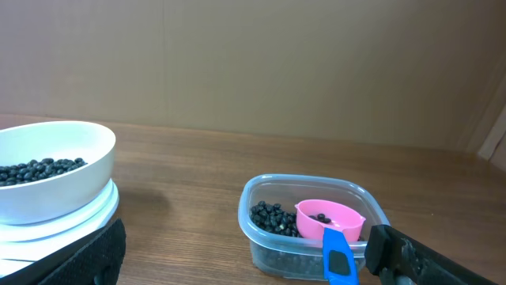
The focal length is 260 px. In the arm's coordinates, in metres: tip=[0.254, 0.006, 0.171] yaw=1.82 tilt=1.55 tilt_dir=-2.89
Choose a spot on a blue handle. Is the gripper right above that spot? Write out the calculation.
Blue handle: at (339, 257)
Where the gripper would land: below the image
Offset right in the image ≈ 0.078 m
Offset up in the image ≈ 0.075 m
Image right, in the arm's axes = (cos(yaw), sin(yaw)) = (cos(1.82), sin(1.82)) = (-0.247, 0.969)
Image up, in the arm's axes = (-sin(yaw), cos(yaw)) = (-0.969, -0.247)
Move = offset right × image right + offset up × image up = 0.078 × (-0.247, 0.969) + 0.075 × (-0.969, -0.247) = (-0.092, 0.057) m
Target = tip + move = (0.254, 0.006) + (-0.092, 0.057) = (0.162, 0.063) m
Distance to move = √((-0.092)² + 0.057²) = 0.108 m
Lined up (within 0.02 m)? 0.108 ≥ 0.02, so no
